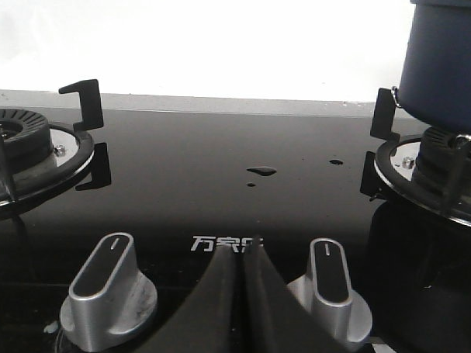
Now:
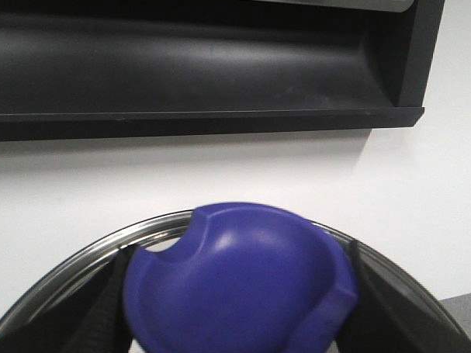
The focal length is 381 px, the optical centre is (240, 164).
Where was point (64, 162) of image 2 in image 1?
out of view
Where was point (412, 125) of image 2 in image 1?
out of view
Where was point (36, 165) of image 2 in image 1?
out of view
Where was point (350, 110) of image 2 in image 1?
out of view
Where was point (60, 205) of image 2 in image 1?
out of view
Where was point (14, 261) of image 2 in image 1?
out of view
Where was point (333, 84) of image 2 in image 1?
out of view
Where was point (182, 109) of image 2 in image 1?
out of view
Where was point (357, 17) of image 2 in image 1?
out of view
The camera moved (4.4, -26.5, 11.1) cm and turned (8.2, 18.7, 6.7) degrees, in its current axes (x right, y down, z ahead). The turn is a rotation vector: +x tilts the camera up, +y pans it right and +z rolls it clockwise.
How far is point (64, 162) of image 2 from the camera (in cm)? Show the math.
Same point in image 1: out of view, so can't triangulate
Estimated depth ≈ 37.5 cm
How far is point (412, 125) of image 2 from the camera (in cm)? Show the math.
Same point in image 1: out of view, so can't triangulate
Estimated depth ≈ 41.3 cm
